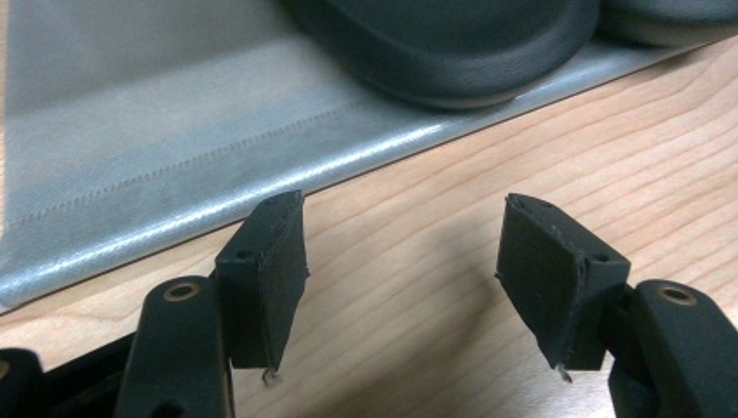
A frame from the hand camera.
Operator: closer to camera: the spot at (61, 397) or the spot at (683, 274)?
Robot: The spot at (61, 397)
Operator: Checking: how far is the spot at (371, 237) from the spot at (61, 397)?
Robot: 8.1 cm
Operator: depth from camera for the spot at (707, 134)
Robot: 13.6 cm
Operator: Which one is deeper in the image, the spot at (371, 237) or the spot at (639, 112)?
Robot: The spot at (639, 112)
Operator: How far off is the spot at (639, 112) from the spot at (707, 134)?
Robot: 2.3 cm
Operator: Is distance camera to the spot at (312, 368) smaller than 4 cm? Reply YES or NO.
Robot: NO
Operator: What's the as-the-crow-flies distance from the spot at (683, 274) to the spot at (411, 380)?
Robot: 8.7 cm
